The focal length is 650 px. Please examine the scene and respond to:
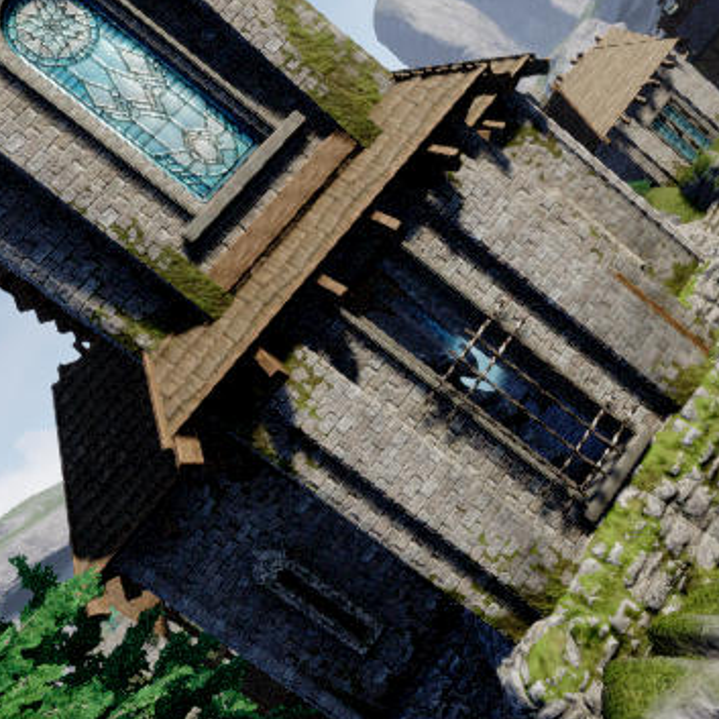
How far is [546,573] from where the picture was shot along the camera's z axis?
29.7 ft

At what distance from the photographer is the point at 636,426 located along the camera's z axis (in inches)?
383

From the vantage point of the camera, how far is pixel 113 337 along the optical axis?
9622 mm

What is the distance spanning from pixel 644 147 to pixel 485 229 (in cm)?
2509

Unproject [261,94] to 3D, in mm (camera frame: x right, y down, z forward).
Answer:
(-1344, -3845, 10114)

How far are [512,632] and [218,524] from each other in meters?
5.59

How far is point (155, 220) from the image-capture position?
968 cm

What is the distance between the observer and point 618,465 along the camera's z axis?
9487mm

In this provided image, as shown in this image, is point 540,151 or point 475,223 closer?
point 475,223

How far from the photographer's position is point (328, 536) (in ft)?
39.5

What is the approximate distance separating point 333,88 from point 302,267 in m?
2.81

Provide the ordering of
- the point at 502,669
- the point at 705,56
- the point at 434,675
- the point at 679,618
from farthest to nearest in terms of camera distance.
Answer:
the point at 705,56
the point at 434,675
the point at 502,669
the point at 679,618

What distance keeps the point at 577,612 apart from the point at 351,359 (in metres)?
4.88

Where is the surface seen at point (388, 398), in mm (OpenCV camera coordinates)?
(468, 587, 9519)

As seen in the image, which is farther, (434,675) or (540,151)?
(540,151)

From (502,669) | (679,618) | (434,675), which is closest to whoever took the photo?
(679,618)

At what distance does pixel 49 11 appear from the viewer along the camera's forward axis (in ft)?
33.3

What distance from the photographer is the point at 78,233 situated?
975cm

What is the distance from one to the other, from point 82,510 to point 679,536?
32.5 feet

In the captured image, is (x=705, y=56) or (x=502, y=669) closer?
(x=502, y=669)

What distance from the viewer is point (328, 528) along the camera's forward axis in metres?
12.1

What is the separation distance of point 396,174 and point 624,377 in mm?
4676

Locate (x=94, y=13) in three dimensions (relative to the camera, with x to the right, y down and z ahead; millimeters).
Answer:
(-3651, -4875, 10214)
